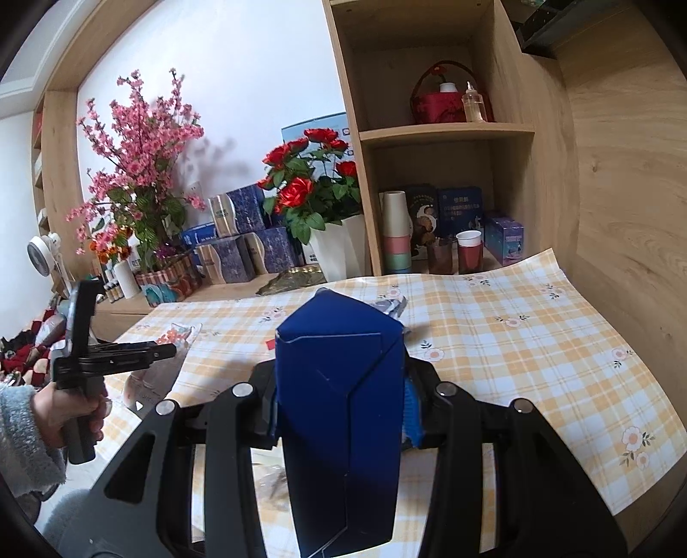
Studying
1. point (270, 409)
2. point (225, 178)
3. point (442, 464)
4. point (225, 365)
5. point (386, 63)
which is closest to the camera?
point (442, 464)

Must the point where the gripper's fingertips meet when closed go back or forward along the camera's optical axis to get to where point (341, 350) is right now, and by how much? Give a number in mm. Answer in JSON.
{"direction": "back", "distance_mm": 52}

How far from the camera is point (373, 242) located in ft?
1.98

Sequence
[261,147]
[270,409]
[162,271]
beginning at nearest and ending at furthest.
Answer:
[270,409] → [162,271] → [261,147]

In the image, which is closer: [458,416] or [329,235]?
[458,416]

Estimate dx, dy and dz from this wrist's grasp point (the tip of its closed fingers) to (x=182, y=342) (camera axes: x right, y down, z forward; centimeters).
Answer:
(-22.5, 5.7, 18.0)

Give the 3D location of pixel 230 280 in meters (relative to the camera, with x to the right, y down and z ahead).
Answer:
(-0.429, 0.018, 0.937)

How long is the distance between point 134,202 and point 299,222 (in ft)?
3.16

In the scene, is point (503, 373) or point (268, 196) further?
point (268, 196)

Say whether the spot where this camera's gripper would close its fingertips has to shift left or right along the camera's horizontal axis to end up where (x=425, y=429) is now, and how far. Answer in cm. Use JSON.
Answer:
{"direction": "right", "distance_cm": 2.2}

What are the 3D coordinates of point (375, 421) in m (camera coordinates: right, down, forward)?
(0.010, 0.046, 0.075)

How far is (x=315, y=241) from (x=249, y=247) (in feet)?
1.24

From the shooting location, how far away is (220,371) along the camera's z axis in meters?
0.41

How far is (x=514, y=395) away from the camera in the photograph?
0.26 metres

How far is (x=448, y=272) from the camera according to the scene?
0.66 metres

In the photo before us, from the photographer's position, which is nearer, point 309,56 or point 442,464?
point 442,464

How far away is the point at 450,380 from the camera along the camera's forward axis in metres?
0.32

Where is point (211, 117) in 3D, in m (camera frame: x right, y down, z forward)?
(-0.576, -0.686, 0.899)

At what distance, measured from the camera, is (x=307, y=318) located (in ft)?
0.28

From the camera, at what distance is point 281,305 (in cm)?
62.5

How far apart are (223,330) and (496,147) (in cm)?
93.2

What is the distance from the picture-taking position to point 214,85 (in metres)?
0.83

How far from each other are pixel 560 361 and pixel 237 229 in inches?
38.56

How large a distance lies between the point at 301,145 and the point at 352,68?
0.26 metres

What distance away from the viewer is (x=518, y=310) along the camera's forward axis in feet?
1.37

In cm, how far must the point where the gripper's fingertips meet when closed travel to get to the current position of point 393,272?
55.0

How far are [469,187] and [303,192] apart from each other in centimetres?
57.3
